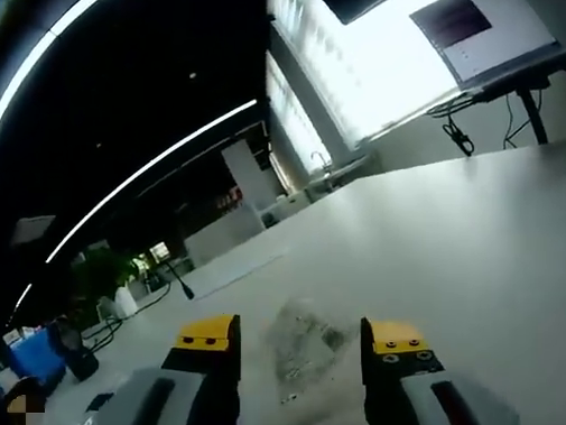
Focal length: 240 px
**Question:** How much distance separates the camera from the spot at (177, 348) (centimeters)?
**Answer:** 7.5

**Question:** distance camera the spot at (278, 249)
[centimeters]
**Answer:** 57.3

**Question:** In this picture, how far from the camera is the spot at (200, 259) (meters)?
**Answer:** 1.170

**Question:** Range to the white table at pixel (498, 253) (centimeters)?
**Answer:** 12.5

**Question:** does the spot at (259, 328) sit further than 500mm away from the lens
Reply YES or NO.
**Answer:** NO

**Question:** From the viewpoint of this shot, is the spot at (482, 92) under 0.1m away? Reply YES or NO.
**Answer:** NO

